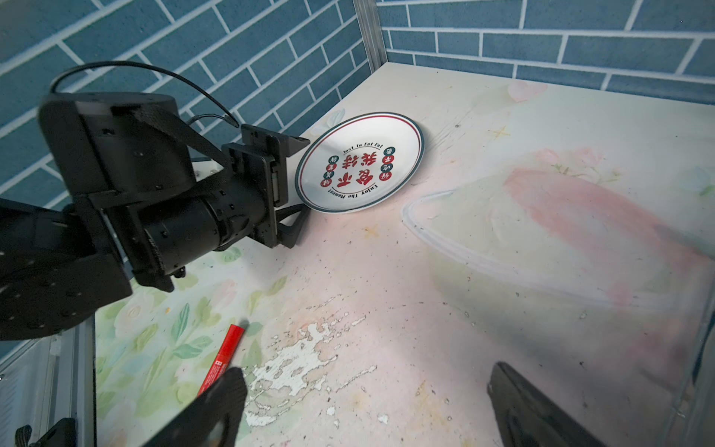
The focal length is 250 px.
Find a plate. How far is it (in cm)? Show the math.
Position in the image: (358, 163)
Edges: (299, 197), (419, 128)
Apparent span = √((419 − 299)² + (197 − 128)²) = 138 px
Real span ≈ 20.0 cm
Depth = focal length × real span ÷ apparent span = 250 × 20.0 ÷ 138 = 36.2 cm
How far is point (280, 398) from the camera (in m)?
0.25
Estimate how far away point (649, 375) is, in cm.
17.7
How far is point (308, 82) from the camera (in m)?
0.54
